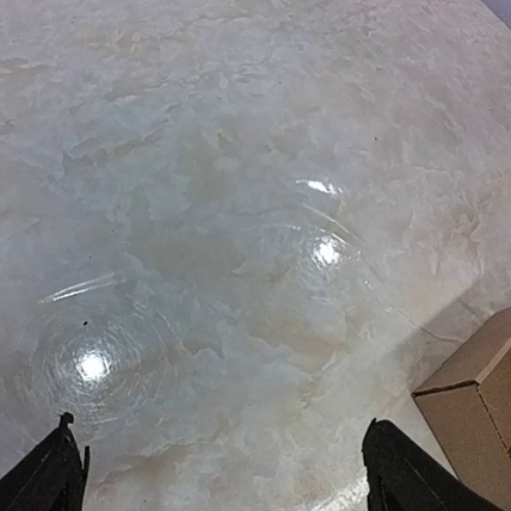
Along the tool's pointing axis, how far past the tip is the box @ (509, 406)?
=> Around 9.6 centimetres
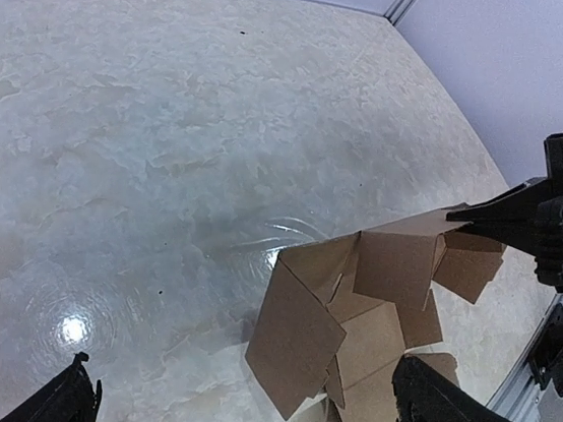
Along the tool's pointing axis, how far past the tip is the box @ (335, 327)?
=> Around 6.3 centimetres
